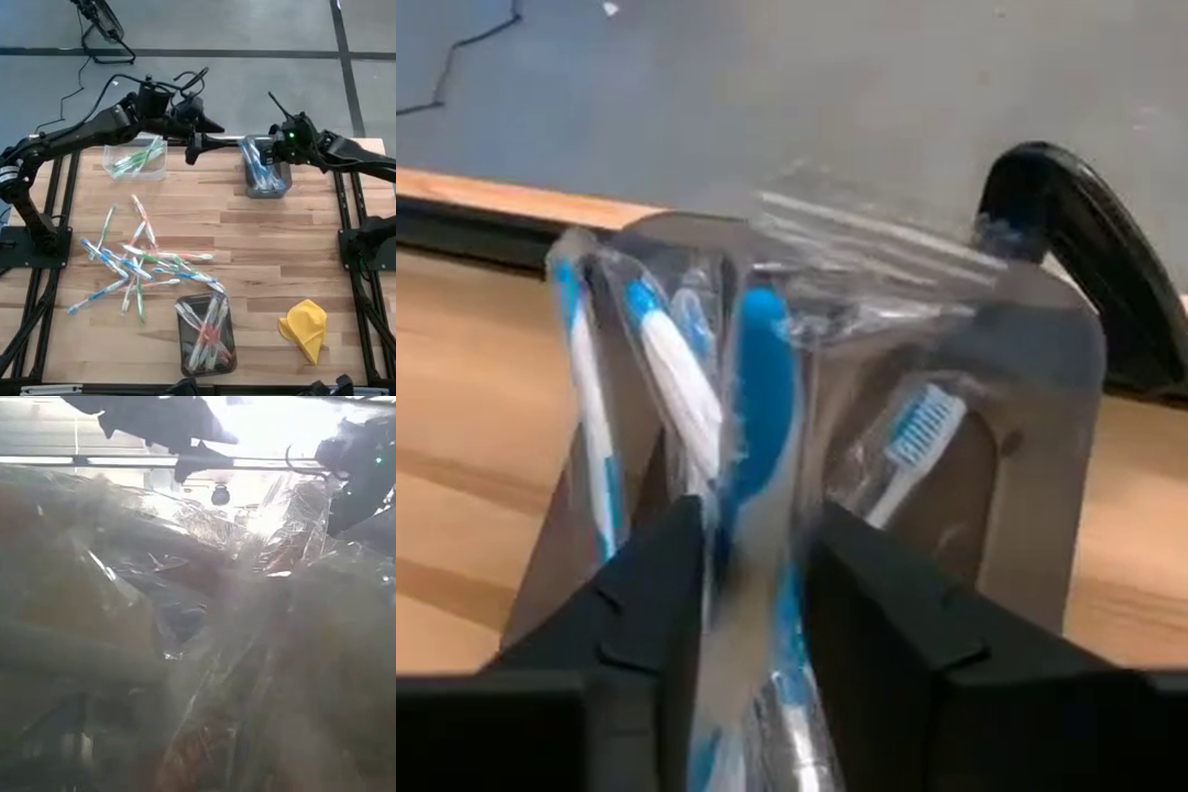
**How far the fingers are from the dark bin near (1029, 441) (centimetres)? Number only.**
15.8

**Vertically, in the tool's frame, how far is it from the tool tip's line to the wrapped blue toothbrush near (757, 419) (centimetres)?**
2.3 up

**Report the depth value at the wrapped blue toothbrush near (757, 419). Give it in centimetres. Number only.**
8.6

